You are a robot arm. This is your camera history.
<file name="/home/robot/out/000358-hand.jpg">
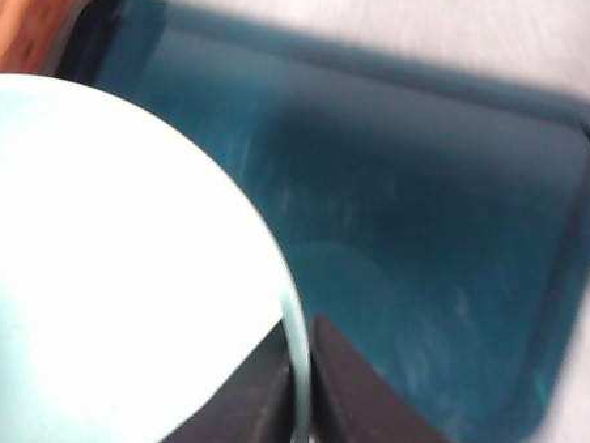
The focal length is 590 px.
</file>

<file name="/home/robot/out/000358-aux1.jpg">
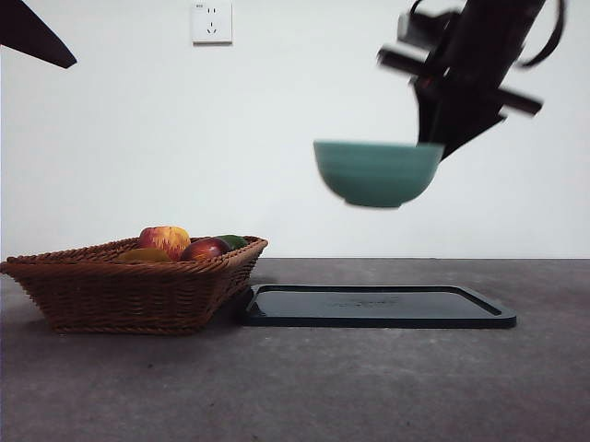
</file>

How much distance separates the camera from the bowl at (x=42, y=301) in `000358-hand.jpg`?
around 16 centimetres
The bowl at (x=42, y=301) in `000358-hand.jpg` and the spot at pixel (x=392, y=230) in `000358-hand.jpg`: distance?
around 15 centimetres
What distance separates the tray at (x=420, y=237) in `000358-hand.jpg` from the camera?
around 26 centimetres
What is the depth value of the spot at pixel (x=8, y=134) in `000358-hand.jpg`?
around 13 centimetres
